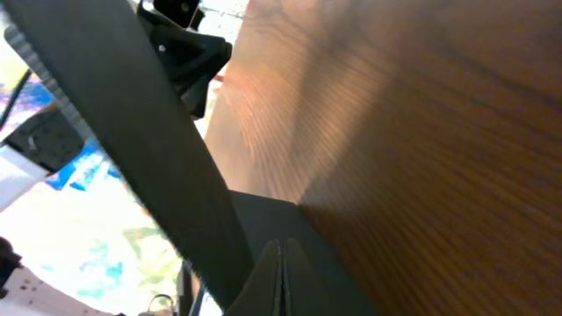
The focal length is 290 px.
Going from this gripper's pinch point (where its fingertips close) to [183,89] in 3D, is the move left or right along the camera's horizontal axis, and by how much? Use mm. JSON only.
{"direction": "left", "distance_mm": 80}

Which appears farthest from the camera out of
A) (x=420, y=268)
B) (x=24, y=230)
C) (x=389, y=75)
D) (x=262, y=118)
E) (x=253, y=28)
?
(x=24, y=230)

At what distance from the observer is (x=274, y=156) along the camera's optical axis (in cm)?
40.7

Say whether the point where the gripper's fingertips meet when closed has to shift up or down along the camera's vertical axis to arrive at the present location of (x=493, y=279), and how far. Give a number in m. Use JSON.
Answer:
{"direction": "down", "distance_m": 0.025}

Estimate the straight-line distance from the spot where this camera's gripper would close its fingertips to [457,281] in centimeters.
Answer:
11.6

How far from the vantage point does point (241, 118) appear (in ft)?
1.985

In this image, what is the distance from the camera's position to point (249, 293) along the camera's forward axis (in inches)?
2.39

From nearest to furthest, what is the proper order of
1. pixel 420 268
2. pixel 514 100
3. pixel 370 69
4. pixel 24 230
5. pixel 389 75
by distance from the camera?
pixel 514 100
pixel 420 268
pixel 389 75
pixel 370 69
pixel 24 230

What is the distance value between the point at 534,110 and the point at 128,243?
151.6 cm

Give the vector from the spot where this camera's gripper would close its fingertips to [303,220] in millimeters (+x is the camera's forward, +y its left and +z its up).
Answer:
(195, -26, -30)

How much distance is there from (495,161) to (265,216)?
0.601 ft

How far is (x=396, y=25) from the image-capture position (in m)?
0.239

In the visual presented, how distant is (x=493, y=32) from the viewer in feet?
0.537

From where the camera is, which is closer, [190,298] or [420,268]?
[420,268]

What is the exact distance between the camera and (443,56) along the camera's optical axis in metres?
0.190

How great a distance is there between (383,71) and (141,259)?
4.773ft

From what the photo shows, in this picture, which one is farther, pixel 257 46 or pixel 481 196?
pixel 257 46

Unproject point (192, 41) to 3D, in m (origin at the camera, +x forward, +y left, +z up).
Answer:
(0.232, 0.070, 0.094)

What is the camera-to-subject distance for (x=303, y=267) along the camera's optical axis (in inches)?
2.84

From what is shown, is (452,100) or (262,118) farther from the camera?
(262,118)

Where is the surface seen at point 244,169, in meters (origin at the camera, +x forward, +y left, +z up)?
(0.517, 0.061, -0.024)

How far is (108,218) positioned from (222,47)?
4.422ft

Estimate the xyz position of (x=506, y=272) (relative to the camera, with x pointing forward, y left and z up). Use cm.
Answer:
(13.3, -10.7, -5.5)

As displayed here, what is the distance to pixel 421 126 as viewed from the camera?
19.4 centimetres

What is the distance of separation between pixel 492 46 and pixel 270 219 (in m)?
0.207

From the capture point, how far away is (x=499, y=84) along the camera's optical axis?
0.154 meters

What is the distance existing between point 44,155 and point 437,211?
14.68 inches
